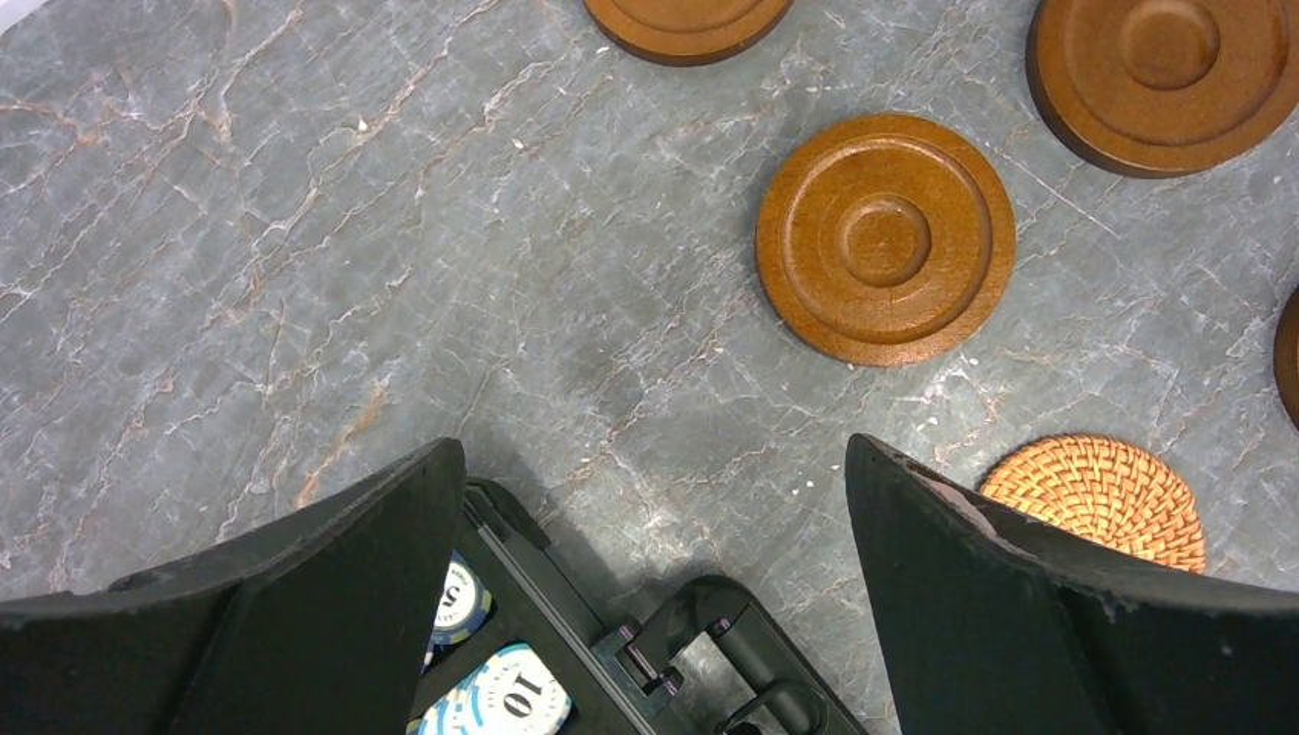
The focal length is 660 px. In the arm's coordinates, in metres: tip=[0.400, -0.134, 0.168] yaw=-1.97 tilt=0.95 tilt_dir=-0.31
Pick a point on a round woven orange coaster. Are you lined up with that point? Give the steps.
Round woven orange coaster: pixel (1089, 483)
Spot straight below the gripper: (698, 432)
Gap right in the picture ≈ 0.167 m
Gap up in the picture ≈ -0.023 m
Picture right, in the arm's axes = (cos(yaw), sin(yaw)) = (cos(-1.97), sin(-1.97)) = (-0.389, -0.921)
Picture up, in the arm's axes = (-sin(yaw), cos(yaw)) = (0.921, -0.389)
Move = gap right × picture right + gap up × picture up = 0.167 × (-0.389, -0.921) + (-0.023) × (0.921, -0.389) = (-0.086, -0.145) m
New position = tip + move = (0.400, -0.134) + (-0.086, -0.145) = (0.314, -0.279) m
Length of the move = √((-0.086)² + (-0.145)²) = 0.169 m
Lined up (within 0.02 m)? 0.169 ≥ 0.02, so no
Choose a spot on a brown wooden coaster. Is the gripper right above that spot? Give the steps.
Brown wooden coaster: pixel (886, 218)
Spot straight below the gripper: (698, 432)
Gap right in the picture ≈ 0.084 m
Gap up in the picture ≈ 0.093 m
Picture right, in the arm's axes = (cos(yaw), sin(yaw)) = (cos(-1.97), sin(-1.97)) = (-0.389, -0.921)
Picture up, in the arm's axes = (-sin(yaw), cos(yaw)) = (0.921, -0.389)
Move = gap right × picture right + gap up × picture up = 0.084 × (-0.389, -0.921) + 0.093 × (0.921, -0.389) = (0.053, -0.114) m
New position = tip + move = (0.400, -0.134) + (0.053, -0.114) = (0.453, -0.248) m
Length of the move = √(0.053² + (-0.114)²) = 0.126 m
Lined up (within 0.02 m)? 0.126 ≥ 0.02, so no
